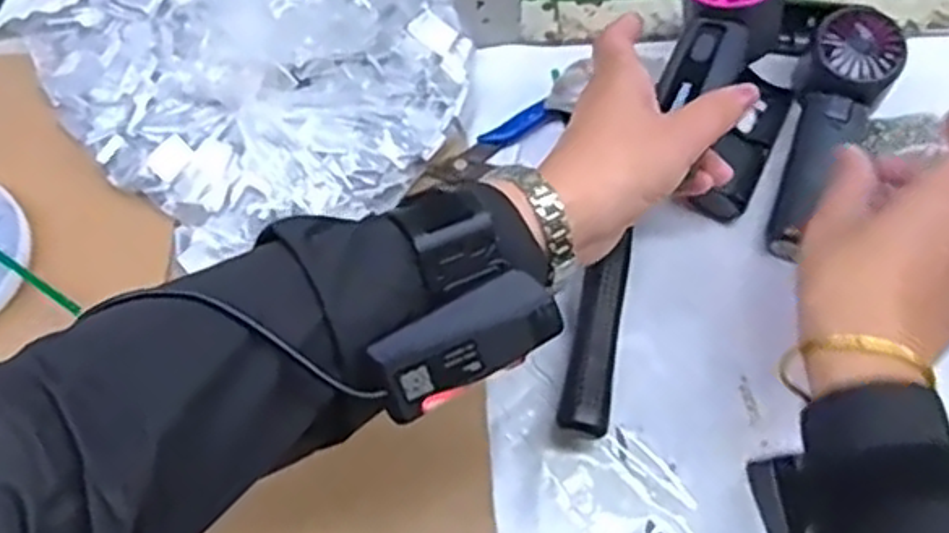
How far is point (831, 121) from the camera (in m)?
0.531
